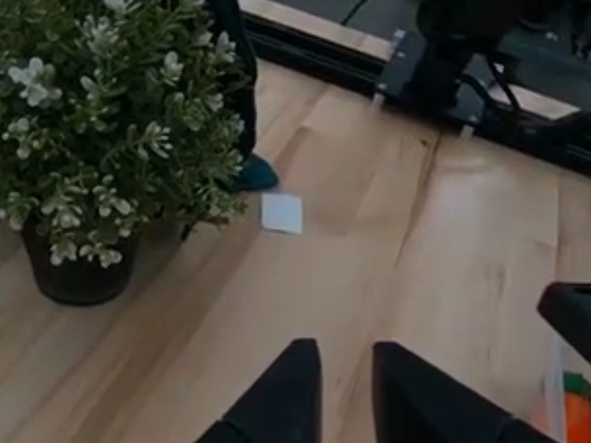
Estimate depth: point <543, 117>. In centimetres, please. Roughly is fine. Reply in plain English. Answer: The camera sees point <543, 117> at a depth of 82 cm.
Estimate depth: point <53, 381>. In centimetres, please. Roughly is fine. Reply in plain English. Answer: The camera sees point <53, 381> at a depth of 38 cm.
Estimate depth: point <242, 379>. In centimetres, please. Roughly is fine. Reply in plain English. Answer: The camera sees point <242, 379> at a depth of 41 cm.
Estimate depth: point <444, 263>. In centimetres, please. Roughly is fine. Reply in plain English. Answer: The camera sees point <444, 263> at a depth of 56 cm.
